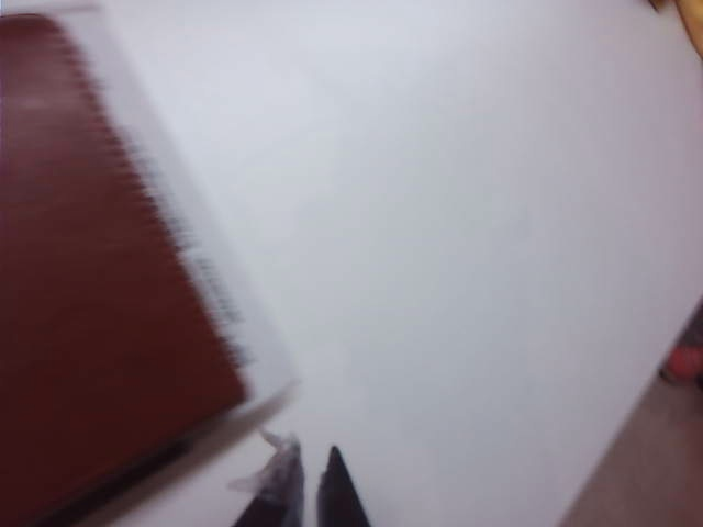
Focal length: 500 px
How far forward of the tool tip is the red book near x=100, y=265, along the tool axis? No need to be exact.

About 7 cm, forward only.

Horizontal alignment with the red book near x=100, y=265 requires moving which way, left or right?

Going by the photo, left.

